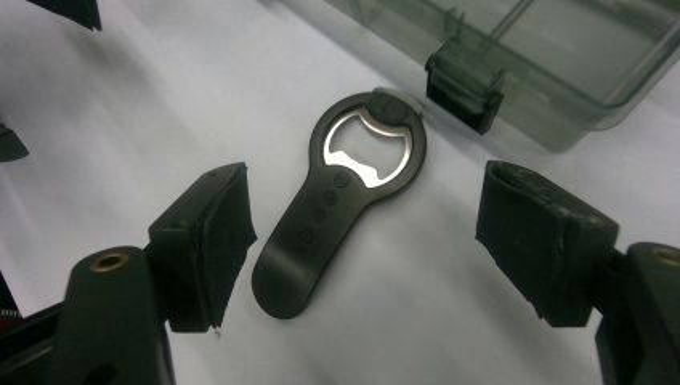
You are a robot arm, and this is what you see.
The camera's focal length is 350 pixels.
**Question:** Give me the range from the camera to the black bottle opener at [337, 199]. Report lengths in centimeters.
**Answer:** 13.2 centimeters

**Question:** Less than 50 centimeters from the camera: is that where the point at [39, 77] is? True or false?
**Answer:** true

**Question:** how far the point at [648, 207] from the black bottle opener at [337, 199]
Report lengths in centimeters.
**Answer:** 10.4 centimeters

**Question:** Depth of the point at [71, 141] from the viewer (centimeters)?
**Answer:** 19.4 centimeters

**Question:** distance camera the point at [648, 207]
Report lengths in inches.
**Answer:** 4.5 inches

